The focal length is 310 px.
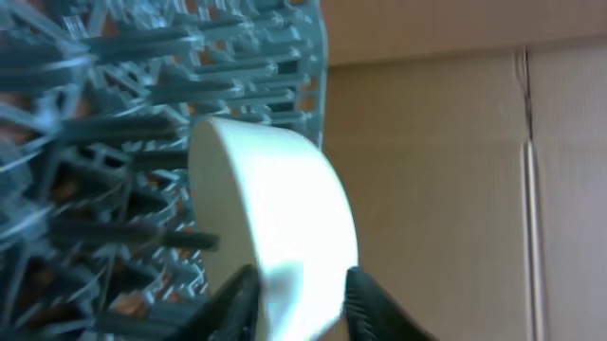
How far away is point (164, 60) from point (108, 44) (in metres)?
0.051

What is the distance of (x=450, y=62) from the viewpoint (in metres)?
0.659

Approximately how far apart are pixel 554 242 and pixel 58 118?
72.3 cm

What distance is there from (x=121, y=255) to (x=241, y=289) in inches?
6.75

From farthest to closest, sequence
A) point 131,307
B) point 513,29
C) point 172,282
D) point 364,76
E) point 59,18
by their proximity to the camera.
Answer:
1. point 364,76
2. point 513,29
3. point 172,282
4. point 131,307
5. point 59,18

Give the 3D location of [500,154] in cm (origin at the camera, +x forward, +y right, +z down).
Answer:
(60.0, 39.2, -2.8)

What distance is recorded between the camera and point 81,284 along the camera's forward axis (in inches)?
6.92

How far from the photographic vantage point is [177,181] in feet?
0.830

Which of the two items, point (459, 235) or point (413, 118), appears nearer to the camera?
point (459, 235)

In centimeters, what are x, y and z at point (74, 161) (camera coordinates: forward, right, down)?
(17.7, -13.1, -0.4)

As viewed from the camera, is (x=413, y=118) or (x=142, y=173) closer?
(x=142, y=173)

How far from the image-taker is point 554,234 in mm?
553

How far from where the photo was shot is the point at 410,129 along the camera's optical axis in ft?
2.142

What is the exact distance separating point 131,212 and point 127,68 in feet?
0.331

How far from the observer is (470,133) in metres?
0.621

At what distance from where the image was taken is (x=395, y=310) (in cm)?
6.4

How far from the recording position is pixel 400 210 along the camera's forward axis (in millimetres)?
625

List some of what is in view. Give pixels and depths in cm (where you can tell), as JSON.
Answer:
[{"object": "white cup", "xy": [275, 198]}, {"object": "rack", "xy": [115, 77], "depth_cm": 20.3}]
